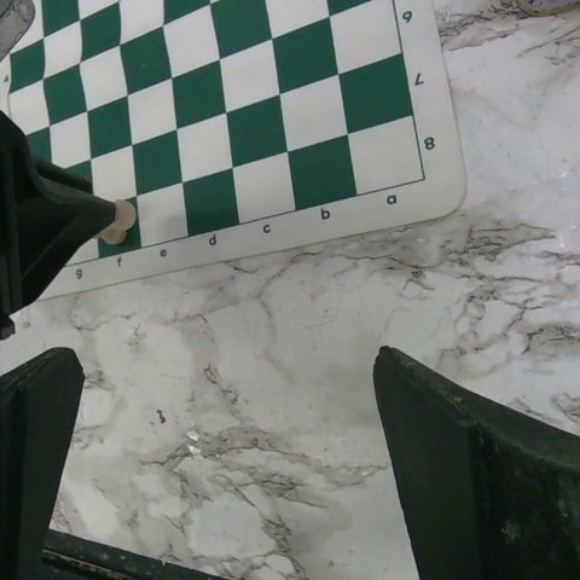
Input: How far do the arm's fingertips sit from the green-and-white checked board near <245, 114>?
Output: About 8.8 inches.
